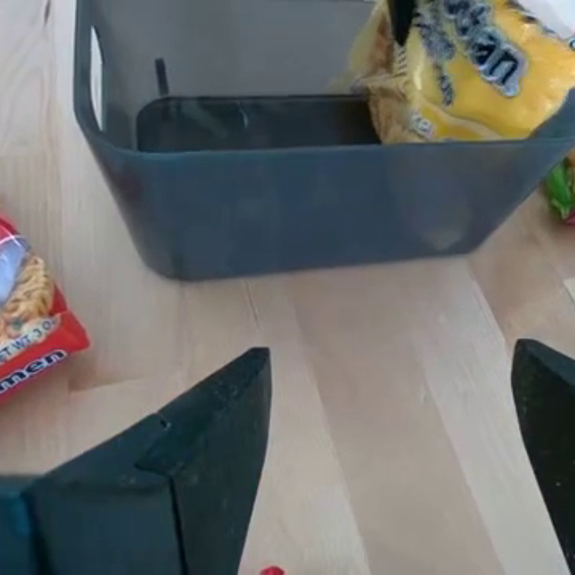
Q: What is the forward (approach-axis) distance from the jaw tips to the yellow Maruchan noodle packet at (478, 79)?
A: 12.7 cm
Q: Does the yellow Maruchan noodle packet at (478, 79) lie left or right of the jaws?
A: Right
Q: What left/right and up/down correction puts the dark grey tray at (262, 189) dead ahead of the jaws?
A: Left: 3.6 cm and up: 2.4 cm
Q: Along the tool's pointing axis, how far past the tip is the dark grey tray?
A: 8.7 cm
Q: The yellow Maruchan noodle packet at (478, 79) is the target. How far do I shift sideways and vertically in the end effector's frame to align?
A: Right: 4.7 cm and up: 6.2 cm
